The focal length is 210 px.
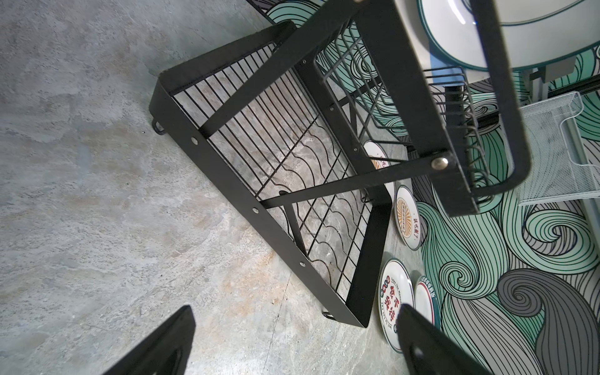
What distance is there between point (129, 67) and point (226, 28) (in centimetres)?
17.4

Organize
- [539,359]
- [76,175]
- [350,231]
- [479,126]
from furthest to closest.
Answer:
1. [479,126]
2. [539,359]
3. [350,231]
4. [76,175]

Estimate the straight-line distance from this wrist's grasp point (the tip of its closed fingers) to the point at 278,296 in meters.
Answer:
0.241

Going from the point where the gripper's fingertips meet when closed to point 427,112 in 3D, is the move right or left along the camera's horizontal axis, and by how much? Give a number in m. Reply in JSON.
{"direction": "right", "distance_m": 0.077}

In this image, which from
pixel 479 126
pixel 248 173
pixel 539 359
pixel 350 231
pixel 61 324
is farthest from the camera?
pixel 479 126

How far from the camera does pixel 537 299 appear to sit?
59.6 centimetres

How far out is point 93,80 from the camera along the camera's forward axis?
21.3 cm

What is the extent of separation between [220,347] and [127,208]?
0.178 metres

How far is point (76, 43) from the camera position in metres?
0.209

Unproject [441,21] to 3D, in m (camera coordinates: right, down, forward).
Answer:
(0.152, -0.167, 0.219)

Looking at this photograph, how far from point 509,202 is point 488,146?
18.9cm

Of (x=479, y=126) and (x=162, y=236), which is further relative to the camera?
(x=479, y=126)

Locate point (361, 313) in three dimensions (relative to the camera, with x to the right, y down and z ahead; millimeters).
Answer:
(108, 187, 347)

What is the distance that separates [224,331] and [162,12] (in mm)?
388

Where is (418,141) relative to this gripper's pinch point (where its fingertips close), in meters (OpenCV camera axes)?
(0.080, -0.082, 0.042)

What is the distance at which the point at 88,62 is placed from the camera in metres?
0.213

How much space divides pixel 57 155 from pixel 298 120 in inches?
12.84

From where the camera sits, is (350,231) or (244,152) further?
(350,231)

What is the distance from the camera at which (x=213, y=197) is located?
0.904 ft

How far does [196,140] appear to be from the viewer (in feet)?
0.734

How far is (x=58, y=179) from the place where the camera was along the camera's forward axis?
184 mm

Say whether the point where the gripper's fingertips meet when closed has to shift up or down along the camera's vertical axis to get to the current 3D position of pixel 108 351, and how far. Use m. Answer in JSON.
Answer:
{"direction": "down", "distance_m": 0.079}

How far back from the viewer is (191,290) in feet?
0.780

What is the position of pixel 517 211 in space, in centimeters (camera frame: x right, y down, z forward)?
(69.3, 5.4, 65.5)

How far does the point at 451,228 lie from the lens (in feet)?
2.515

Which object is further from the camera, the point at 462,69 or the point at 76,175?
the point at 462,69

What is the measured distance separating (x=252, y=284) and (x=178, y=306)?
9.1cm
